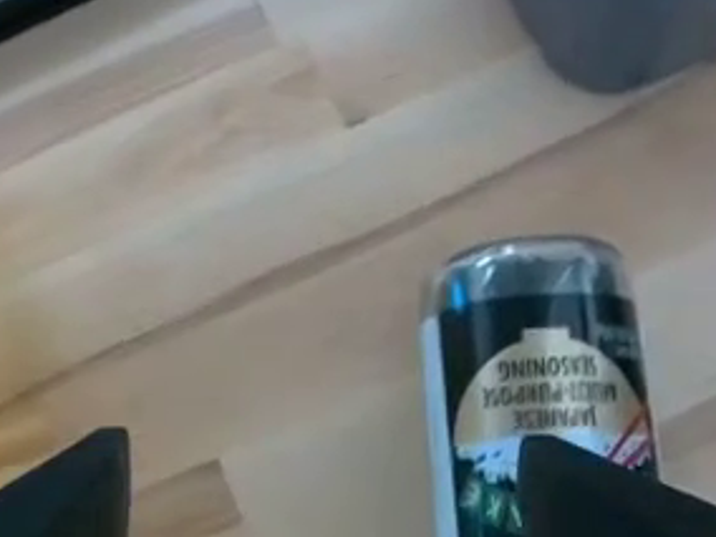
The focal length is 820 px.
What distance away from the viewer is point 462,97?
295 mm

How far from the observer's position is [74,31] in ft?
1.024

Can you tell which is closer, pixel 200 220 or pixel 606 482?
pixel 606 482

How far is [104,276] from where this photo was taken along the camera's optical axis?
28.2cm

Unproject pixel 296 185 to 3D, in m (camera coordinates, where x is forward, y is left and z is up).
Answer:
(0.289, 0.023, 0.029)

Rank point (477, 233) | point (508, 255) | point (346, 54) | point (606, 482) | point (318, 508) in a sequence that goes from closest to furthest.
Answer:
point (606, 482) < point (508, 255) < point (318, 508) < point (477, 233) < point (346, 54)

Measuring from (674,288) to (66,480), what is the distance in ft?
0.753

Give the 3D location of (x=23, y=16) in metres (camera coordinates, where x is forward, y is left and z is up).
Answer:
(0.308, 0.130, 0.098)

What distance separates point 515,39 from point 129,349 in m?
0.173

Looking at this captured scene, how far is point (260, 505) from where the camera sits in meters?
0.257

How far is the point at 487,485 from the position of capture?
0.674 ft

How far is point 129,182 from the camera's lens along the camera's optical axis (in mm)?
292

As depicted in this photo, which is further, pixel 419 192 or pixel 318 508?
pixel 419 192

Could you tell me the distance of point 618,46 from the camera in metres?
0.263

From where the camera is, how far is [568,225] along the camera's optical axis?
28.0 cm

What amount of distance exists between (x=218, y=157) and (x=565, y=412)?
0.153 metres

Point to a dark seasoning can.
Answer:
(533, 429)

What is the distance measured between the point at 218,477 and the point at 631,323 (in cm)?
13.3
